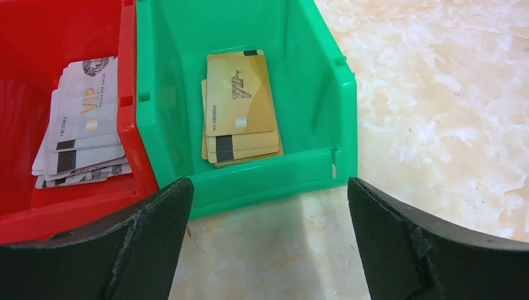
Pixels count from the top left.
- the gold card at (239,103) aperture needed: 54 mm.
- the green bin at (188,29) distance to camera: 242 mm.
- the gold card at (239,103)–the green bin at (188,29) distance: 88 mm.
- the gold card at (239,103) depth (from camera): 224 mm.
